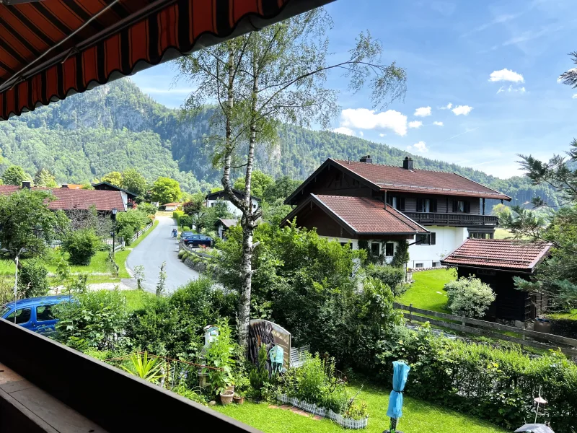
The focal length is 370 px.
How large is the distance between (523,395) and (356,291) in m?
4.67

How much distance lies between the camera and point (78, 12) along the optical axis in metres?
1.75

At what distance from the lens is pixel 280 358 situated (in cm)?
942

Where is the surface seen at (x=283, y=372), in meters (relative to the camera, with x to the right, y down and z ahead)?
(-0.14, 3.93, 9.45)

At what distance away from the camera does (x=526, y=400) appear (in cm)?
805

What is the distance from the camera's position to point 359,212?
69.5 ft

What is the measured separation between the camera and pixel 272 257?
38.2 ft

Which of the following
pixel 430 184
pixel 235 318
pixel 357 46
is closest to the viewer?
pixel 357 46

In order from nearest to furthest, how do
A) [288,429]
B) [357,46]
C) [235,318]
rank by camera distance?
[288,429], [357,46], [235,318]

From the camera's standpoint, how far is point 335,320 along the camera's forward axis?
10.7 m

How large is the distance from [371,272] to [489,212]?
20.9 meters

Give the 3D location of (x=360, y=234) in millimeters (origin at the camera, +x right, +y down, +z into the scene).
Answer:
(3780, 959, 19484)

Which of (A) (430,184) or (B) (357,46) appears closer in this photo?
(B) (357,46)

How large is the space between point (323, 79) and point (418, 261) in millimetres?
18058

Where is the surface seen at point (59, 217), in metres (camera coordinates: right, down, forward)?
(-9.59, 0.05, 15.64)

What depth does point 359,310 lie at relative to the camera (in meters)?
10.6

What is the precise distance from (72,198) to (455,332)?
38.1 m

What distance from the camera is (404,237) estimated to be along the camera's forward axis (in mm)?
21422

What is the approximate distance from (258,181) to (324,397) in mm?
55762

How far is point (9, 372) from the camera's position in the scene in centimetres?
199

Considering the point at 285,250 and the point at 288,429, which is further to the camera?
the point at 285,250

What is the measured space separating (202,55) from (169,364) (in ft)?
24.5
